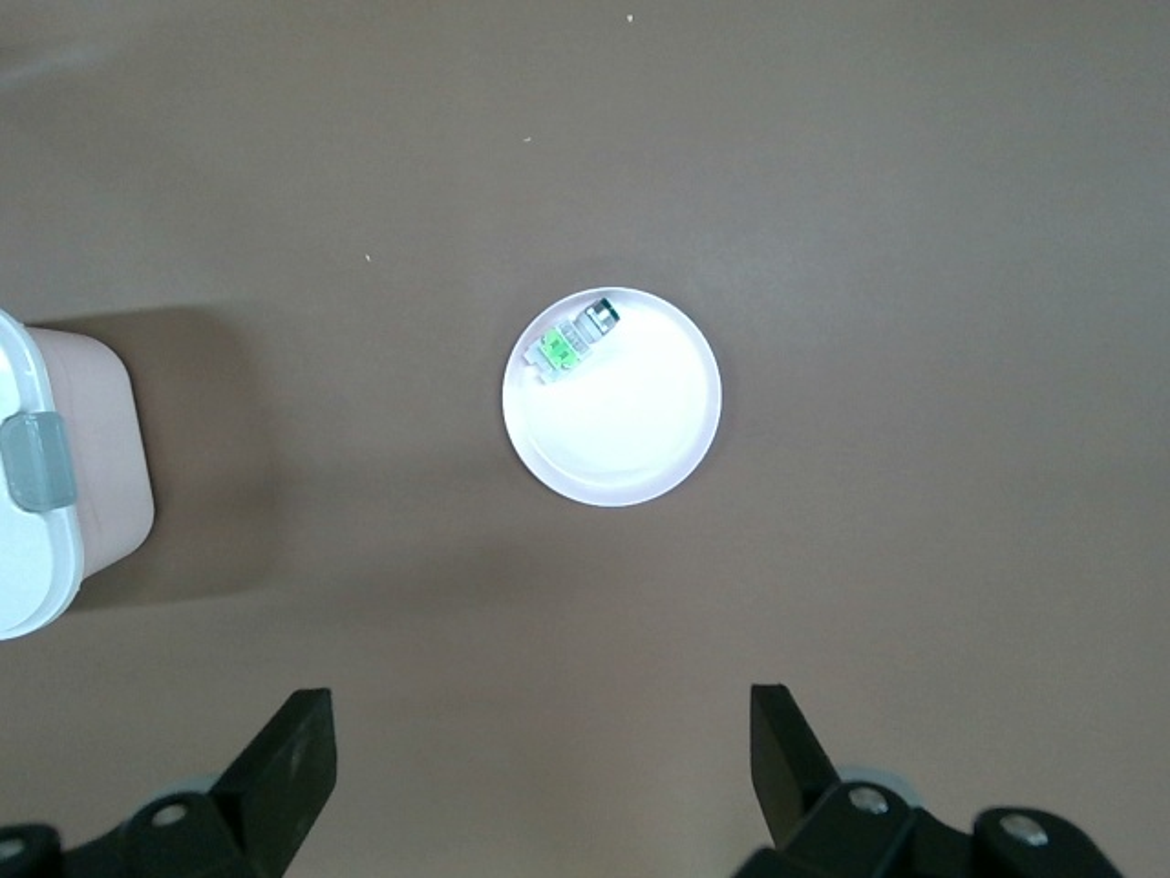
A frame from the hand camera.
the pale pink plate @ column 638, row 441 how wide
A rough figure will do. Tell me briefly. I'd estimate 19 cm.
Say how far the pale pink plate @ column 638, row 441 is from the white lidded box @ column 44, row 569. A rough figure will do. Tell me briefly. The distance is about 45 cm.
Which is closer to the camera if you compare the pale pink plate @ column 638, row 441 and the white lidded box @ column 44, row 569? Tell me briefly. The white lidded box is nearer the lens.
